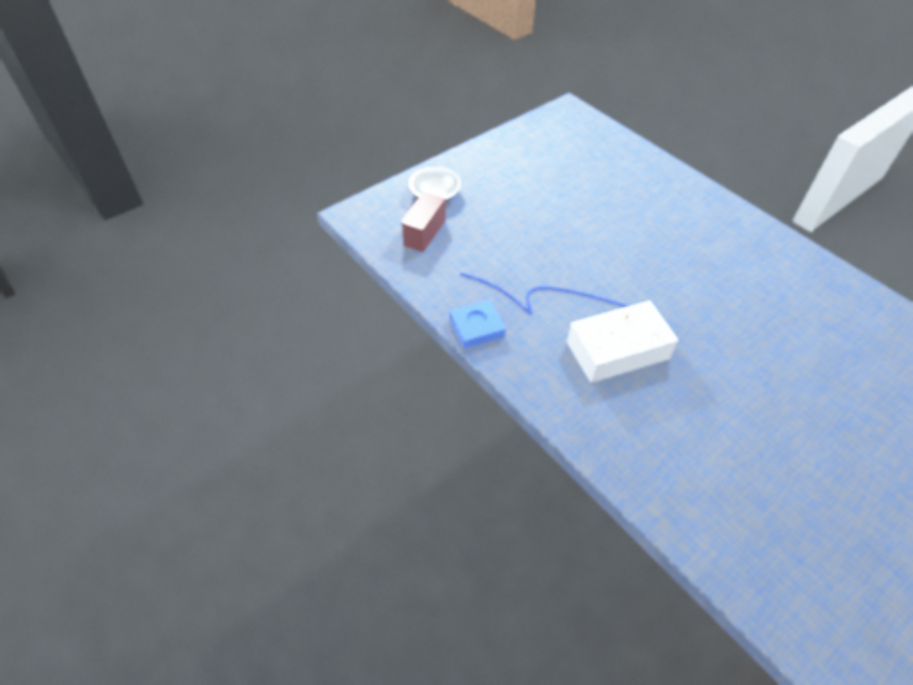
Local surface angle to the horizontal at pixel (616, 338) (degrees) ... 0 deg
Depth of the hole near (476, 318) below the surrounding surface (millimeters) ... 5 millimeters
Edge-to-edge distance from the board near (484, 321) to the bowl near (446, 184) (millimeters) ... 240 millimeters
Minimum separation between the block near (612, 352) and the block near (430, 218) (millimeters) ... 292 millimeters
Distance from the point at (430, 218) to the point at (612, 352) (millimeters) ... 375 millimeters
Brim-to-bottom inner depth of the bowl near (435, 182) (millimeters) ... 27 millimeters
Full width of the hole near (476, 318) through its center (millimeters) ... 31 millimeters
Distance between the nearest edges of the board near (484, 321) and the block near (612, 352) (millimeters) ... 93 millimeters
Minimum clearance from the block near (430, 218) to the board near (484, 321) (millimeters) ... 152 millimeters
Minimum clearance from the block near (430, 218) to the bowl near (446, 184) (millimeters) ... 10 millimeters
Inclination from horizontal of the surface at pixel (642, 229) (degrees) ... 0 deg
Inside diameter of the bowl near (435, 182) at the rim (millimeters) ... 83 millimeters
